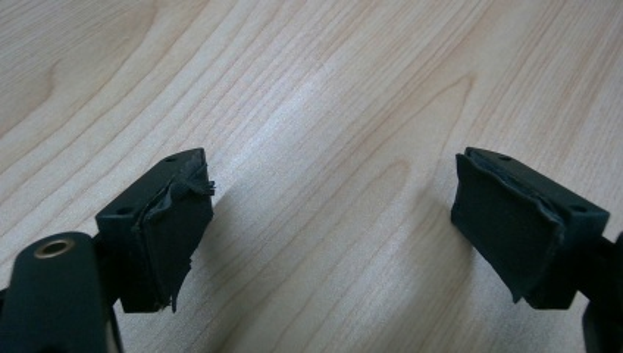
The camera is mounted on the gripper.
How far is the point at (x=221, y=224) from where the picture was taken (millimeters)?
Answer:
99 mm
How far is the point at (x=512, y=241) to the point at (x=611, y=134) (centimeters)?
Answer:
8.1 cm
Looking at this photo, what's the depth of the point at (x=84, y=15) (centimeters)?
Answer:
13.7 cm
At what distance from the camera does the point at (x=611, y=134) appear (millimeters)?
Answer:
113 mm
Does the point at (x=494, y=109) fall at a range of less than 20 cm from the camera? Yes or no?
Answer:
Yes
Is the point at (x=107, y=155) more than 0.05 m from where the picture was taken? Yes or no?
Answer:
Yes
